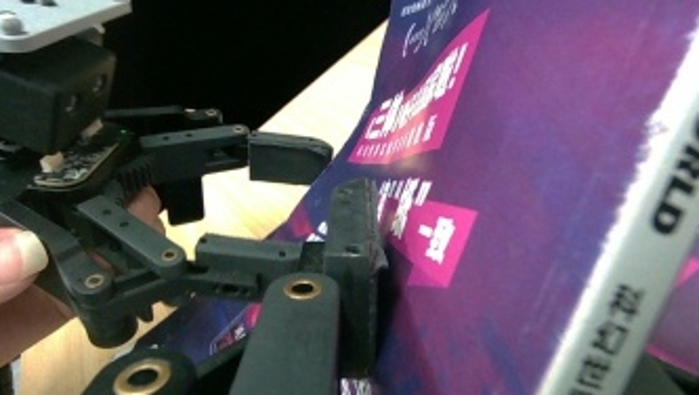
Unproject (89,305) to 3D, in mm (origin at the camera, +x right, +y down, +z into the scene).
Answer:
(-78, 32, 139)

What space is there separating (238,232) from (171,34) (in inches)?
39.67

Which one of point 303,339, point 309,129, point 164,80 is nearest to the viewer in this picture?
point 303,339

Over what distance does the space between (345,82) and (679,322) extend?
0.297 meters

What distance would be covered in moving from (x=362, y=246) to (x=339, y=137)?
0.248 meters

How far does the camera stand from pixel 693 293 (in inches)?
5.12

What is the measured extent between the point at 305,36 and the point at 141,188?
1.275 metres

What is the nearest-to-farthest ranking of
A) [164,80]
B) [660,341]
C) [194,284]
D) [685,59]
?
[685,59]
[660,341]
[194,284]
[164,80]

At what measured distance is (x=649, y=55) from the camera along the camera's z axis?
0.140ft

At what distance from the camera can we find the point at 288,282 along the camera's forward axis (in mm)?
75

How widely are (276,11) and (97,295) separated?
1291 millimetres

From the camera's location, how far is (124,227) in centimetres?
15.8

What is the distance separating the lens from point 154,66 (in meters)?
1.154

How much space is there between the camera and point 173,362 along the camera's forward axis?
0.062m

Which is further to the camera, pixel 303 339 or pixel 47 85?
pixel 47 85

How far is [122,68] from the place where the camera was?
1111mm

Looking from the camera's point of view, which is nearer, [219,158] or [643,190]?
[643,190]

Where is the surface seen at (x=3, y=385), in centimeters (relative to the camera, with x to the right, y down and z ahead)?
(-22.6, 12.3, 30.5)

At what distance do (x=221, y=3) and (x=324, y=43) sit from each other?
35.4 cm

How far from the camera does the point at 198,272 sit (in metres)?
0.154

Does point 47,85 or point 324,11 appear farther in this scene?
point 324,11

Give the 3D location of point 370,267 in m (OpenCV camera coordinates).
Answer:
(0.004, 0.012, 0.081)

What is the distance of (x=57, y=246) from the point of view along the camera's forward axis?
0.149m
